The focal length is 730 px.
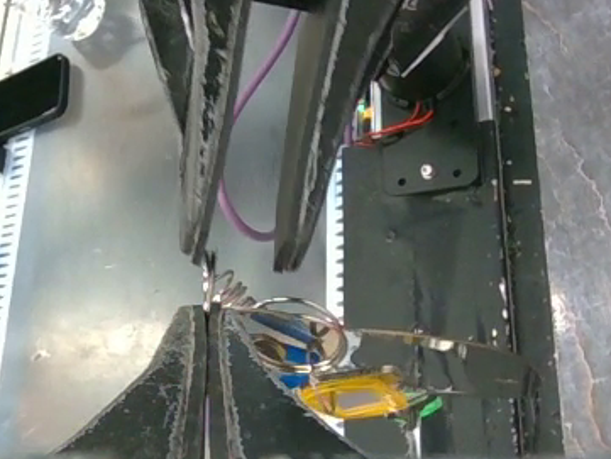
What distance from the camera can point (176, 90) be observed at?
0.539ft

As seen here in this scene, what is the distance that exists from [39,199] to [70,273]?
3.96 inches

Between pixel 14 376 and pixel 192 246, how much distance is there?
23.30 inches

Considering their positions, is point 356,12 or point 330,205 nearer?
point 356,12

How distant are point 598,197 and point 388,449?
21.5 centimetres

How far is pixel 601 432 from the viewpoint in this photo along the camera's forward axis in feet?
1.488

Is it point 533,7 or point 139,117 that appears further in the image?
point 139,117

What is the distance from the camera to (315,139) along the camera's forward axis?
0.461 feet

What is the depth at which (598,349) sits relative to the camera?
1.540 feet

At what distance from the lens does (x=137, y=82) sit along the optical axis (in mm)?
712

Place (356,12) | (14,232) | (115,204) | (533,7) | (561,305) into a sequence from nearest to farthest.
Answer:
1. (356,12)
2. (561,305)
3. (533,7)
4. (115,204)
5. (14,232)

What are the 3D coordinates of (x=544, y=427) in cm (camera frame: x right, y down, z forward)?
(14.6, 12.3, 47.0)

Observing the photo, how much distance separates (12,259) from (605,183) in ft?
1.747

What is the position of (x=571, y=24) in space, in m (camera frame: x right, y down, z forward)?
(0.187, -0.146, 0.545)

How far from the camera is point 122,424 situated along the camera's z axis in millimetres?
84

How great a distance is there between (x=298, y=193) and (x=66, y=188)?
2.015 feet

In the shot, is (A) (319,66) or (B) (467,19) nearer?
(A) (319,66)

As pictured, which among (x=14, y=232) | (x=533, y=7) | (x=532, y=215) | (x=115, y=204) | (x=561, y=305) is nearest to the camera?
(x=561, y=305)

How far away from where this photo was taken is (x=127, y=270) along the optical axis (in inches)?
25.31

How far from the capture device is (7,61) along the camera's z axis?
81.0 cm

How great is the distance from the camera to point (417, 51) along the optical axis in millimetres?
473

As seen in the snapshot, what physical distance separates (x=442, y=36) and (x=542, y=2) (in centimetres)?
9.1

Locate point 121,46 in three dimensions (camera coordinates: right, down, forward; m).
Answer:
(-0.192, -0.190, 0.740)
